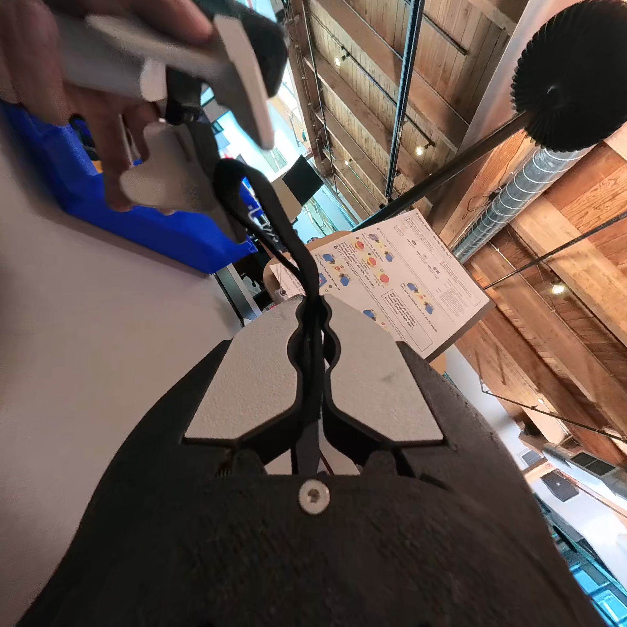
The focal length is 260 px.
Depth comparison of point (41, 510) and point (155, 345): the farther is point (155, 345).
Depth comparison of point (62, 31) and point (417, 125): the farther is point (417, 125).
Depth comparison of point (397, 334) and point (252, 98): the farther is point (397, 334).
